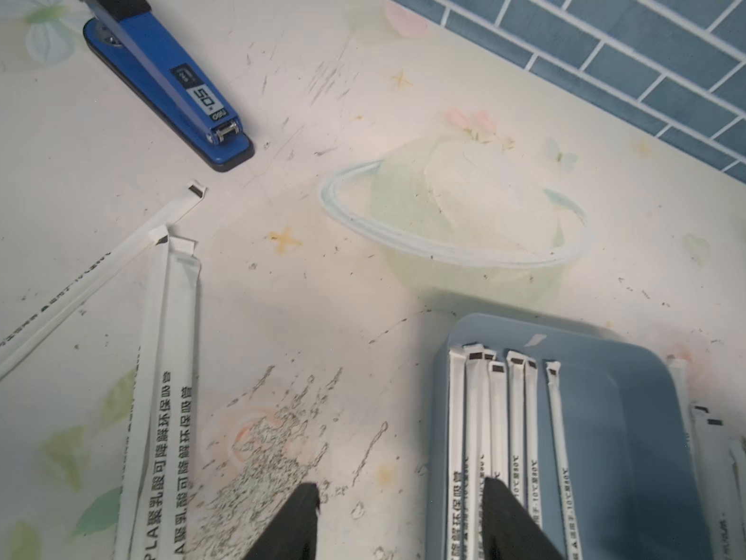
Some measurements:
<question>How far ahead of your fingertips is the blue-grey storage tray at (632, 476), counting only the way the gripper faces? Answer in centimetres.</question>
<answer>The blue-grey storage tray at (632, 476): 10.2 cm.</answer>
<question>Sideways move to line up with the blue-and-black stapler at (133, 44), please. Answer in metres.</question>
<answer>Something like 0.175 m left.</answer>
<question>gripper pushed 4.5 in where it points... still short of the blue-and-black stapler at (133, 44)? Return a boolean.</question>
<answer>true</answer>
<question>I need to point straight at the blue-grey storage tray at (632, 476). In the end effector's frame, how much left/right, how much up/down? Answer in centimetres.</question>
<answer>Go 18.2 cm right and 13.7 cm down.</answer>
